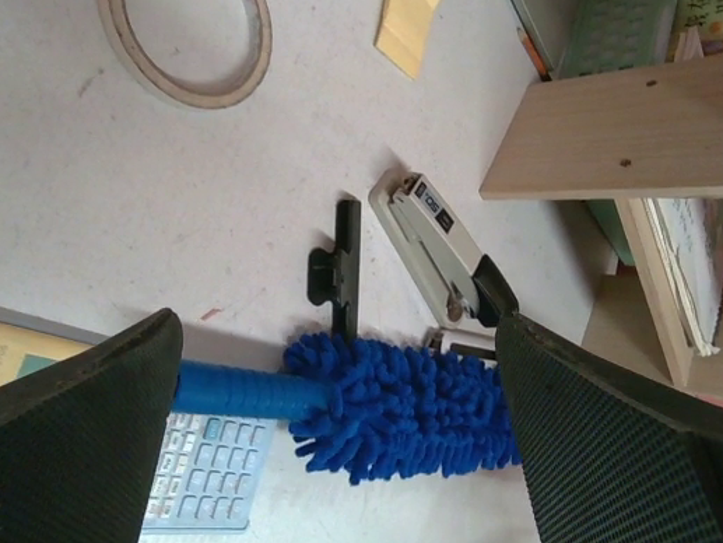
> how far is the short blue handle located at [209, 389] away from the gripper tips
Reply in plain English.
The short blue handle located at [209, 389] lies roughly 12.7 cm from the fingertips.
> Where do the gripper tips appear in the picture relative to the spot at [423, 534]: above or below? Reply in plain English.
The gripper tips appear above the spot at [423, 534] in the picture.
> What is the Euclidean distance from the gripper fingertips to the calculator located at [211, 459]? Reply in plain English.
Right now, the calculator located at [211, 459] is 17.3 cm from the gripper tips.
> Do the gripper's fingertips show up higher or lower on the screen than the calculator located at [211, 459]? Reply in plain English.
The gripper's fingertips are higher in the picture.
